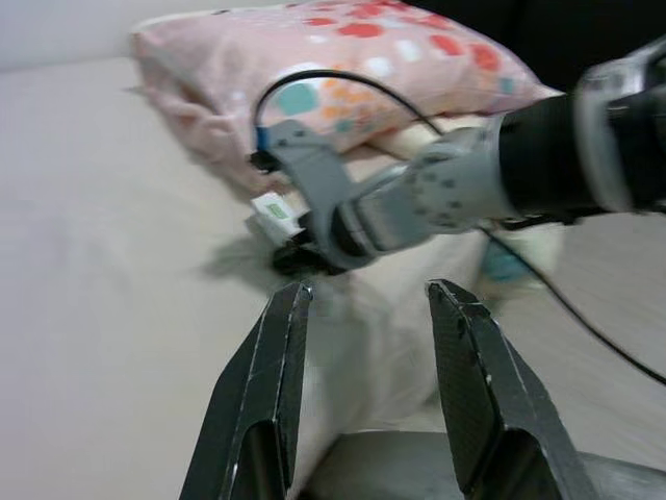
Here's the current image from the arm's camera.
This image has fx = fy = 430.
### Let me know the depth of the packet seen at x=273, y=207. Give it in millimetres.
It's about 433 millimetres away.

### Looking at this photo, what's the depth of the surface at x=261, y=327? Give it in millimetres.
Looks like 84 millimetres.

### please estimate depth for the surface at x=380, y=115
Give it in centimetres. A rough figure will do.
Depth: 55 centimetres.

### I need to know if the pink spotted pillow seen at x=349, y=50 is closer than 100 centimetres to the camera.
Yes.

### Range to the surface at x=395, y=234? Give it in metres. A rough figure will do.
Estimated at 0.30 metres.

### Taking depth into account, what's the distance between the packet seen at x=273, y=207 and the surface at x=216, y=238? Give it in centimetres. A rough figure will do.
Just about 6 centimetres.

